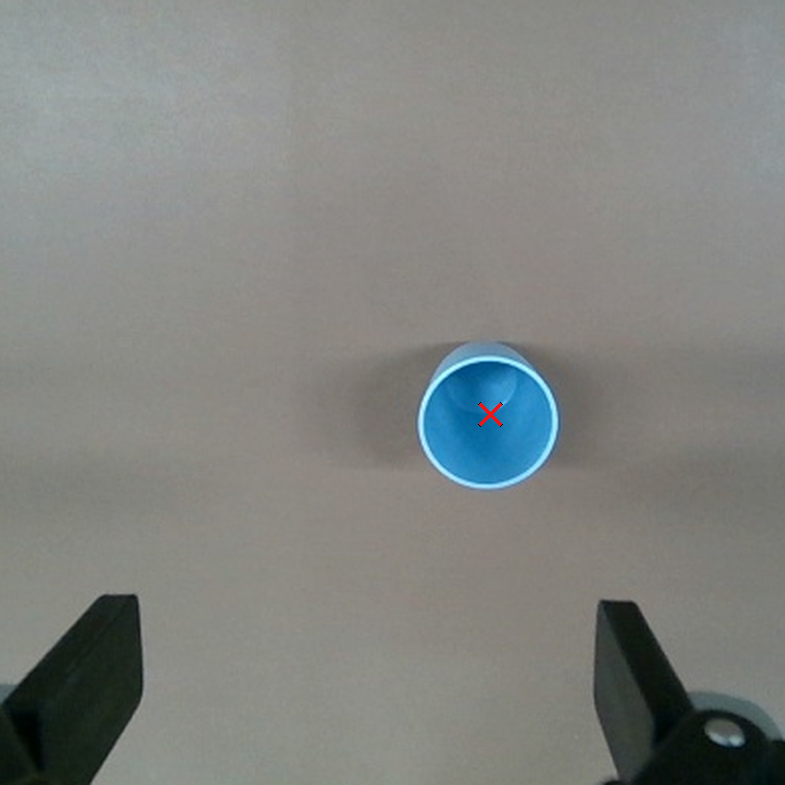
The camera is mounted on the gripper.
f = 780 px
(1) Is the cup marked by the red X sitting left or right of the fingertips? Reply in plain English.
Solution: The answer is right.
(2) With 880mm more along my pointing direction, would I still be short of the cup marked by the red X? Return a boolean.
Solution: False
